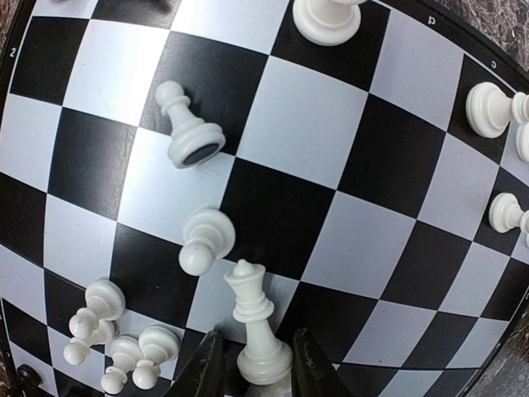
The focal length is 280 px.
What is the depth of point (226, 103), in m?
0.08
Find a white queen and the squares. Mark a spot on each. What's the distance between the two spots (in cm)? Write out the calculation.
White queen: pixel (254, 322), depth ≈ 8.1 cm
Squares: pixel (297, 124), depth ≈ 7.9 cm
Gap across the image ≈ 6.0 cm
Depth gap = 8.1 − 7.9 = 0.2 cm
Distance = √(gap across the image² + depth gap²) = √(6.0² + 0.2²) = 6.0 cm
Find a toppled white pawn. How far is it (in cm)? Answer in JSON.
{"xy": [192, 132], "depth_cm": 6.6}
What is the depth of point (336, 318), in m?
0.09
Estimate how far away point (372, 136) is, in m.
0.08
